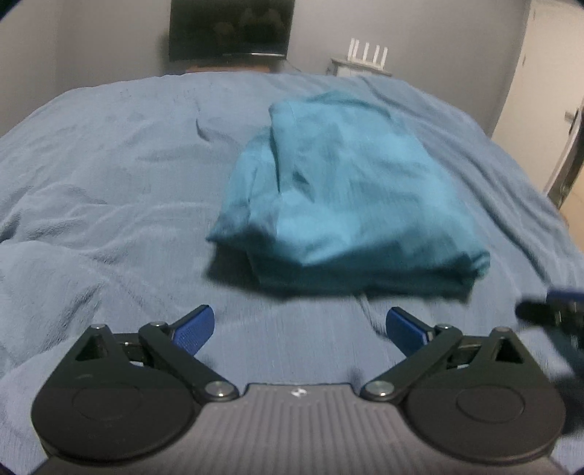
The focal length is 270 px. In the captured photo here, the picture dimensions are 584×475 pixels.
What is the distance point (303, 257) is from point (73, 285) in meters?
0.216

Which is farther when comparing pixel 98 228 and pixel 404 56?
pixel 404 56

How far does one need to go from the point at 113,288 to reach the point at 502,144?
3.309 metres

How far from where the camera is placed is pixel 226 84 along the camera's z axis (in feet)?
2.253

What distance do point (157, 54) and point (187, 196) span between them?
6.693 feet

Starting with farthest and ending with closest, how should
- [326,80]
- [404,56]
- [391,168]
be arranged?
[404,56], [326,80], [391,168]

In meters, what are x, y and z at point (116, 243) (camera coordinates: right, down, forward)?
(-0.203, 0.000, 0.251)

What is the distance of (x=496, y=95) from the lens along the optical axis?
1954mm

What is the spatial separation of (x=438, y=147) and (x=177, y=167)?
1.877ft

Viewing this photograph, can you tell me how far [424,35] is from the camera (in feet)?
5.165

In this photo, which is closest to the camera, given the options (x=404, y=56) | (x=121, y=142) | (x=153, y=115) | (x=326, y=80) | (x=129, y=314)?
(x=129, y=314)

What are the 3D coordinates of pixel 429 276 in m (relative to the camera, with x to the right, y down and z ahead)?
(0.147, 0.038, 0.283)

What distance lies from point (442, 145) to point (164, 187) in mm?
628

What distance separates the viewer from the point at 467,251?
10.15 inches

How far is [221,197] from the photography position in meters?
0.333

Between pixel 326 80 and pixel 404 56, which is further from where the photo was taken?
pixel 404 56

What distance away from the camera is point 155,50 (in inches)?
57.39

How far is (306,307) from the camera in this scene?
255 mm

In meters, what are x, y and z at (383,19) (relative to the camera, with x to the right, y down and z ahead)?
(0.645, -1.730, 1.491)

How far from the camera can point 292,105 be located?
0.395 meters

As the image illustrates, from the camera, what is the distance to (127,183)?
1.041 ft

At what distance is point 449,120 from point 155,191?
2.793 feet

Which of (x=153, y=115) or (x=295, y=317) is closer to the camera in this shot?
(x=295, y=317)
